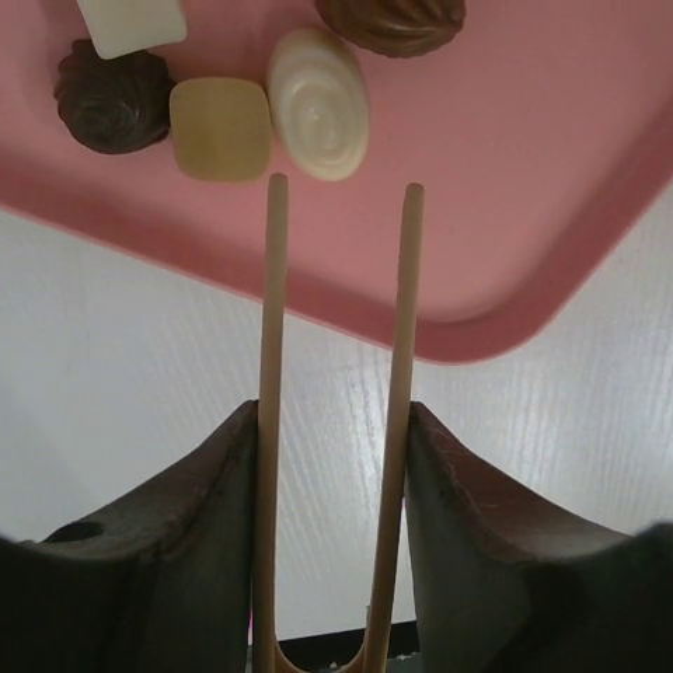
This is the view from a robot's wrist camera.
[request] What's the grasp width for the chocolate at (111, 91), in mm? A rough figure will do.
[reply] 26
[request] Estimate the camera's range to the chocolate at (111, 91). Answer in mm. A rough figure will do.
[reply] 142
